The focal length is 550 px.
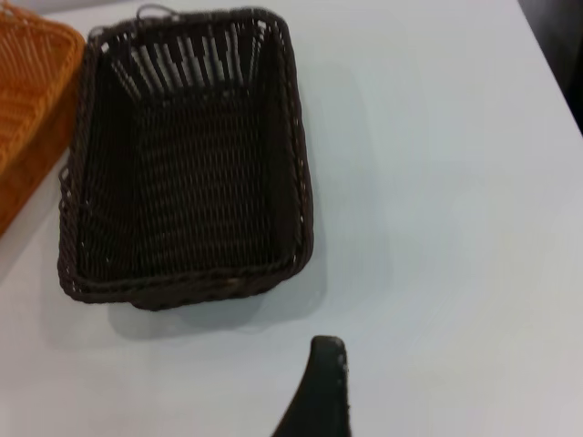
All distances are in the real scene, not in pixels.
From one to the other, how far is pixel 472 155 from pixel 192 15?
0.987ft

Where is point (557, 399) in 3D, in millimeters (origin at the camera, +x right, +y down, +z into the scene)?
(209, 136, 431)

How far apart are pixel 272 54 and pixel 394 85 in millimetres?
135

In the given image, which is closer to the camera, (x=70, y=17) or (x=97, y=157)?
(x=97, y=157)

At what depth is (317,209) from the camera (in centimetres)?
52.6

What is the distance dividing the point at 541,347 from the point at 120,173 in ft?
1.319

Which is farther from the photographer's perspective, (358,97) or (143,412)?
(358,97)

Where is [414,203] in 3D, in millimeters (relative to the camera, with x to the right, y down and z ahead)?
(120, -19, 518)

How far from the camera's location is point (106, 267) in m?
0.464

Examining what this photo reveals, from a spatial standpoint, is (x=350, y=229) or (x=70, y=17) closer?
(x=350, y=229)

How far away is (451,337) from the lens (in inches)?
18.10

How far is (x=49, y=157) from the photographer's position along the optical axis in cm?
56.7

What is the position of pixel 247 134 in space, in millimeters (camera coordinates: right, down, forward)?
(-40, -92, 570)

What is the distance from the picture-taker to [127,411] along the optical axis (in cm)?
46.0

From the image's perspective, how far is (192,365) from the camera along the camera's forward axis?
1.548 ft

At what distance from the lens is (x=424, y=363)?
45.2cm

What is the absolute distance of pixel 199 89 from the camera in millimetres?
600

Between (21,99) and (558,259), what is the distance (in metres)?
0.577

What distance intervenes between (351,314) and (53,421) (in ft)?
0.865

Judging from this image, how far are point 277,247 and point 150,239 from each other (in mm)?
124

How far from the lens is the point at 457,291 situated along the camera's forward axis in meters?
0.476
